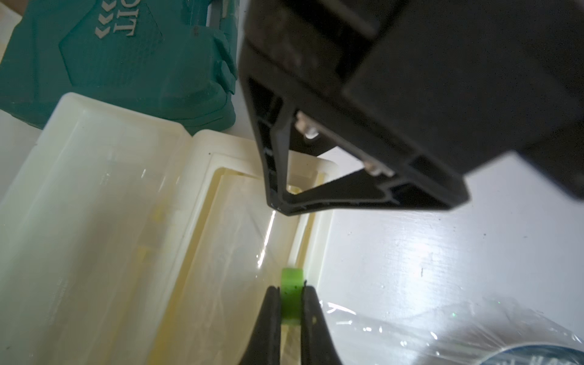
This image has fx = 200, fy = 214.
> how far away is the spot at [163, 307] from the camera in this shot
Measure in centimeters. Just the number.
10.2
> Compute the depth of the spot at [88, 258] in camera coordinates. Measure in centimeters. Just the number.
11.4
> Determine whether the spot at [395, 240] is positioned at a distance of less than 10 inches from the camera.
yes
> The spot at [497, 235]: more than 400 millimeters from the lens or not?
no
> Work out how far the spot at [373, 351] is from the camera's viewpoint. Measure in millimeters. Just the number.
156
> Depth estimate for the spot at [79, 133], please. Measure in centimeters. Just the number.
13.2
